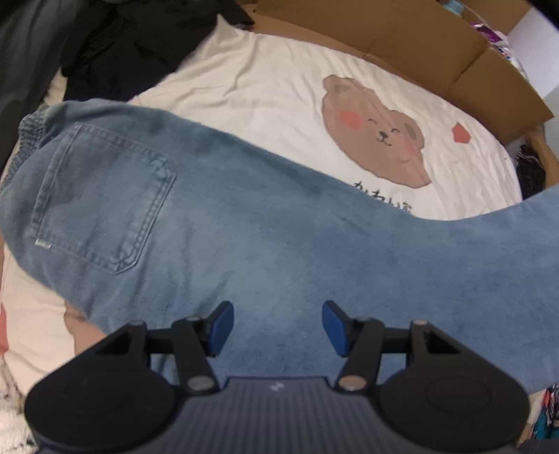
Tell me how far into the scene the spot at (259,324) sits, measured from the camera. (Unit: millimetres) Approximately 261 millimetres
Tell me how far into the scene the spot at (435,172) sits, measured from the camera. (Unit: millimetres) Approximately 363 millimetres
Tell me how far into the scene the spot at (197,296) sits, measured from the camera. (Unit: millimetres) Approximately 254 millimetres
Tell me how far into the scene the spot at (443,199) sits, measured from the camera. (Unit: millimetres) Approximately 351 millimetres
